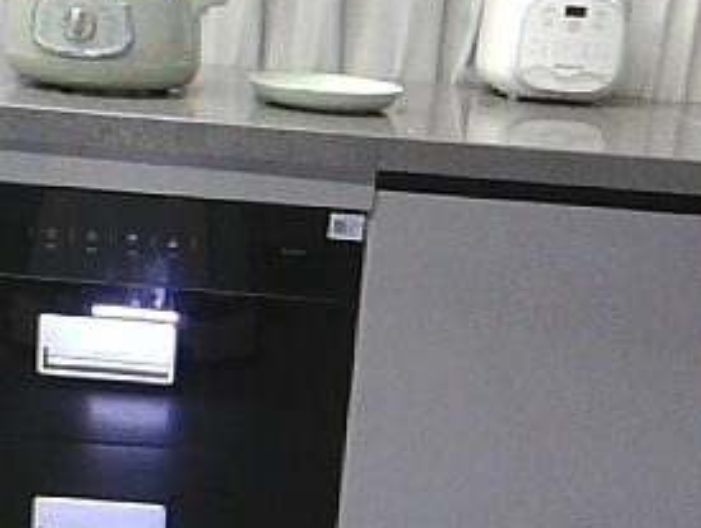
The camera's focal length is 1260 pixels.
### Compared with pixel (220, 427), is pixel (296, 21) farther from the camera? (yes/no)
Yes.

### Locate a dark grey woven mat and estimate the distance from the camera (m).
Not found.

### Of the two, the pot located at (98, 36) and pixel (666, 77), which one is farther back?
pixel (666, 77)

### In this picture, how far from the camera is pixel (411, 182) (m)? No need to be exact. Number only.
1.5

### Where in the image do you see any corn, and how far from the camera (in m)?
Not in this picture.

